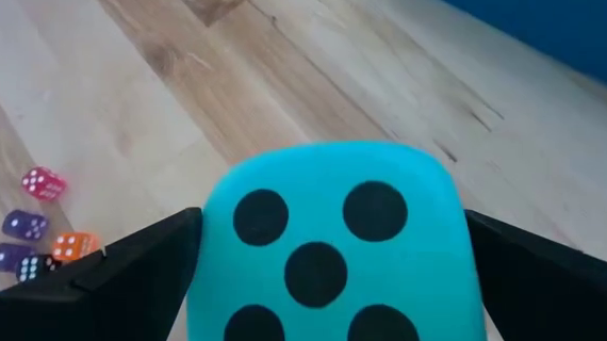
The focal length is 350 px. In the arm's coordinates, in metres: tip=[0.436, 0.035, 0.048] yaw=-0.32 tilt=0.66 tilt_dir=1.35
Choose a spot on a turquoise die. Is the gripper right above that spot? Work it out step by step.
Turquoise die: at (335, 248)
Where the gripper would land: (330, 222)
Error right in the picture ≈ 0.001 m
Error up in the picture ≈ -0.009 m
Picture right, in the arm's axes = (cos(yaw), sin(yaw)) = (cos(-0.32), sin(-0.32)) = (0.949, -0.315)
Picture up, in the arm's axes = (-sin(yaw), cos(yaw)) = (0.315, 0.949)
Move = error right · picture right + error up · picture up = 0.001 · (0.949, -0.315) + (-0.009) · (0.315, 0.949) = (-0.002, -0.009) m
Goal = tip + move = (0.436, 0.035) + (-0.002, -0.009) = (0.434, 0.026) m
Distance to move = √((-0.002)² + (-0.009)²) = 0.009 m
Lined up (within 0.02 m)? 0.009 < 0.02, so yes
